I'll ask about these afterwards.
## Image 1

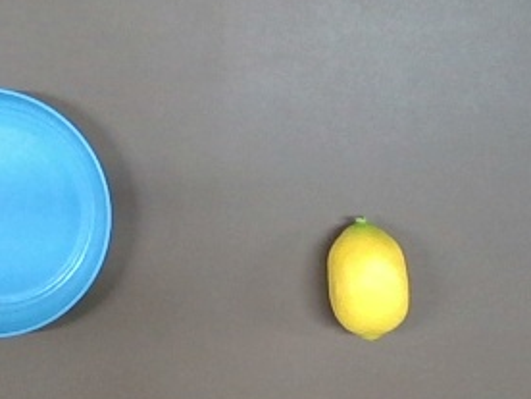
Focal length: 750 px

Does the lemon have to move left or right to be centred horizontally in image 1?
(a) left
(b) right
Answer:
a
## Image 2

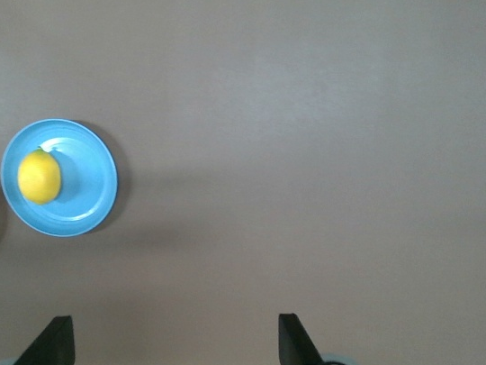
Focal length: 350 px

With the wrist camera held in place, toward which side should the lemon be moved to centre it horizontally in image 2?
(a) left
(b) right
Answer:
b
